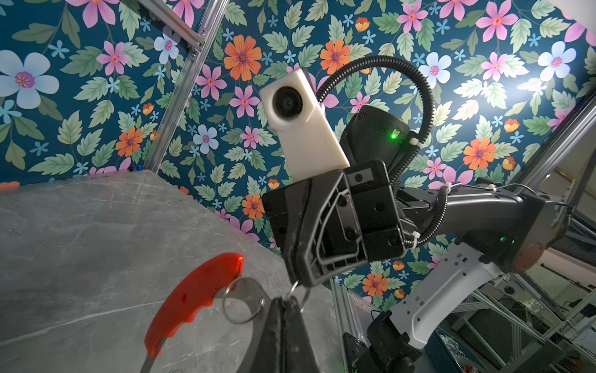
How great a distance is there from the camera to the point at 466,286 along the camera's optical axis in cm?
37.2

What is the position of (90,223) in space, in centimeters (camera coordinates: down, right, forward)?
(6.6, -39.7, 37.7)

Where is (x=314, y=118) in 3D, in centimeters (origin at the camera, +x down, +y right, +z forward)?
(-4.7, 1.2, 15.7)

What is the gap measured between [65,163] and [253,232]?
510mm

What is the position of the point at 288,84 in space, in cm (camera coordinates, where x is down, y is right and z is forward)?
(-6.7, -0.7, 14.8)

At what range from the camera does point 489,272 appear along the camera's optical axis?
0.360 metres

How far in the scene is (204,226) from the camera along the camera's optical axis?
0.579m

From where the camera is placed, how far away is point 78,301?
0.889 ft

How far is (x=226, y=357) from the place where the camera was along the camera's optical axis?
330 millimetres

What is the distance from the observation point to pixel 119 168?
57.8 cm

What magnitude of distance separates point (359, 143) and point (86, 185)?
586 millimetres

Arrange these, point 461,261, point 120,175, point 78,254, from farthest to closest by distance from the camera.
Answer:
point 120,175 > point 461,261 > point 78,254

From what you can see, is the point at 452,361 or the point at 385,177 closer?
the point at 385,177

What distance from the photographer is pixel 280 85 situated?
0.490 feet

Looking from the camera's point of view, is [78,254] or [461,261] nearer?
[78,254]

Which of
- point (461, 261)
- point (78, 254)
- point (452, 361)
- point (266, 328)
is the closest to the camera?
point (266, 328)

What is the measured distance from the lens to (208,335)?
342 millimetres

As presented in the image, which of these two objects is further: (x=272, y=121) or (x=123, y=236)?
(x=123, y=236)

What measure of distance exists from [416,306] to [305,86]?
43.4cm

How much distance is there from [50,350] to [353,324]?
61.3 centimetres

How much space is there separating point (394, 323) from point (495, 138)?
0.595m

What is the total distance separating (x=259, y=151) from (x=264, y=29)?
334 millimetres

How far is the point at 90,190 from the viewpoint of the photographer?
17.41 inches
